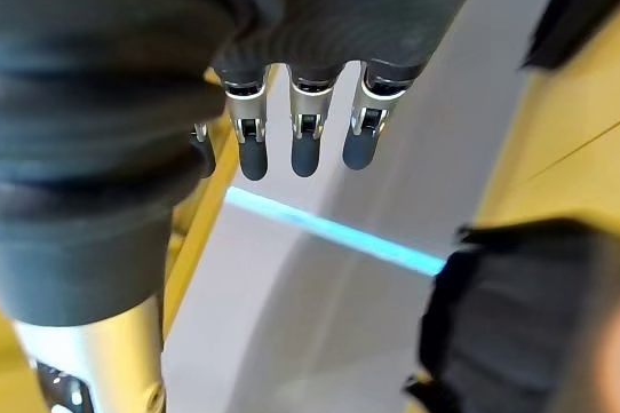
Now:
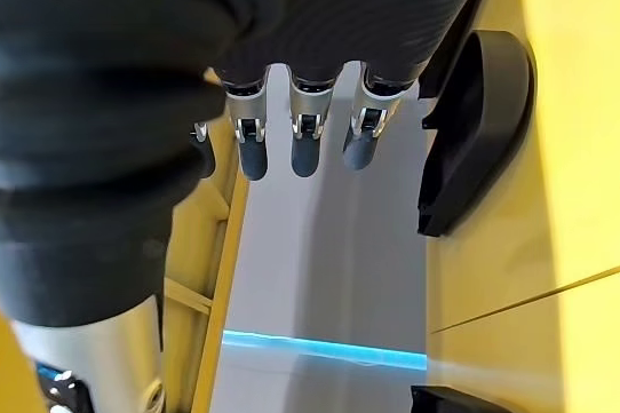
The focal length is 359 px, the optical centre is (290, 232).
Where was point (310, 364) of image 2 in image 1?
[314, 244]
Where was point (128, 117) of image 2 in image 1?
on the gripper
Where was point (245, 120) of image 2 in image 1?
on the gripper
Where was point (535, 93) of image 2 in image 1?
out of view
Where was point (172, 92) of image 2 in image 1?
on the gripper
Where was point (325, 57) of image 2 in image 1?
on the gripper
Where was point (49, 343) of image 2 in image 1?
on the gripper
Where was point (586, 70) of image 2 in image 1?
out of view
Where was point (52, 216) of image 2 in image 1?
on the gripper
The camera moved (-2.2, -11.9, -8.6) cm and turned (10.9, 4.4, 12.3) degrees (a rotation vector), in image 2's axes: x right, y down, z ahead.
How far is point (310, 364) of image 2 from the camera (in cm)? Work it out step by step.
In image 1: (314, 244)
Lens distortion: small
Corrected for the turn = (314, 244) rotated by (-10.9, -4.4, -12.3) degrees = (296, 310)
Shift in y = 310 − 364 = -54 px
Pixels from centre = 310 − 232 = 78 px
Depth = (focal length × move down − pixels from centre × move ahead) / shift = (359 × (-11.9) − 78 × (-8.6)) / (-54) = (-4272.1 − (-670.8)) / (-54) = -3601.3 / (-54) = 66.7 cm
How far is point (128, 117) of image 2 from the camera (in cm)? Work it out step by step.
In image 1: it moves with the camera, so can't triangulate
Estimated depth ≈ 5.1 cm
